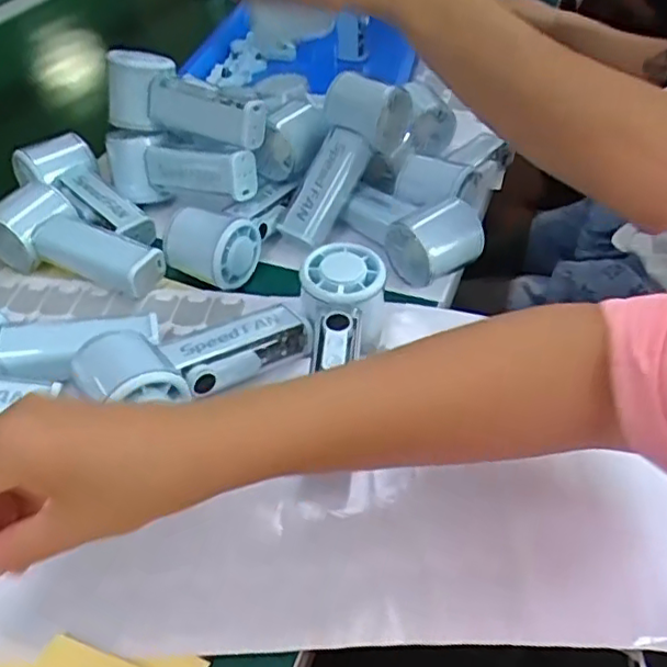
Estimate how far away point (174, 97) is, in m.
0.569
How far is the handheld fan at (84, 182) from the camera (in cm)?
59.9
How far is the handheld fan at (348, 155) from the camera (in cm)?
58.8
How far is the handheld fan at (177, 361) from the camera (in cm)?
44.3
